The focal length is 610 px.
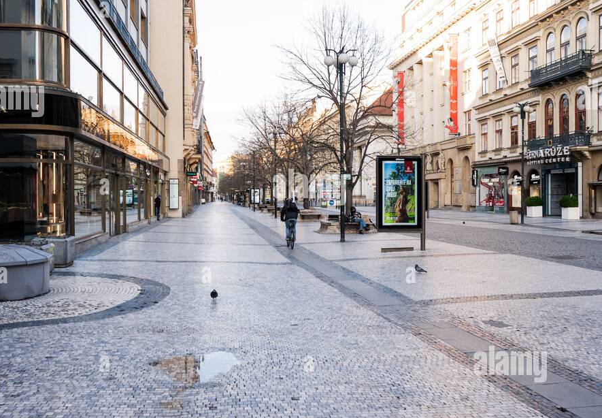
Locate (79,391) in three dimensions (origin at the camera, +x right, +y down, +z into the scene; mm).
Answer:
(-1933, 1594, 5365)

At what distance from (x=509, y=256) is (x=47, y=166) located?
1279 cm

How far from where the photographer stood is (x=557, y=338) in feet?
24.5

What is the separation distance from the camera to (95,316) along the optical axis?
8.68 m

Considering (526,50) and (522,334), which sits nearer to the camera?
(522,334)

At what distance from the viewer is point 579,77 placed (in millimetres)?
41144

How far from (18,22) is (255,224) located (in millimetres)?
23476

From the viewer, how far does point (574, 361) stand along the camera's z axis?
21.0ft

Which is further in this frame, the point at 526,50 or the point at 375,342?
the point at 526,50

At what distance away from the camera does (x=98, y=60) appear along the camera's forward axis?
20.5 metres

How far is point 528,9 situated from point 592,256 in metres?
37.7

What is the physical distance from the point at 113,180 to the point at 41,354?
17.7 m

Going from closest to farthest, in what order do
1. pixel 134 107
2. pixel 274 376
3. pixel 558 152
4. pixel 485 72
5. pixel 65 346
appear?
pixel 274 376
pixel 65 346
pixel 134 107
pixel 558 152
pixel 485 72

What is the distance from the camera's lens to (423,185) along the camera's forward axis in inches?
766

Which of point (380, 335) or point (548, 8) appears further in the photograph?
point (548, 8)

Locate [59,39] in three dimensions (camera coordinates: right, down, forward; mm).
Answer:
(-6213, -4367, 16001)

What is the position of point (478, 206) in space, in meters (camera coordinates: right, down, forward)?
(17.00, -0.22, 58.59)

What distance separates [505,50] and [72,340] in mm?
51586

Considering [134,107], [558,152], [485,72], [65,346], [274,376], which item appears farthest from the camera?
[485,72]

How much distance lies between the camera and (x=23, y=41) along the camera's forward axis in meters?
15.5

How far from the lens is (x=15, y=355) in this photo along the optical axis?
6589 millimetres

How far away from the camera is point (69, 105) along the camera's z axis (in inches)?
637

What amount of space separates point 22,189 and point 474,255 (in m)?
12.4
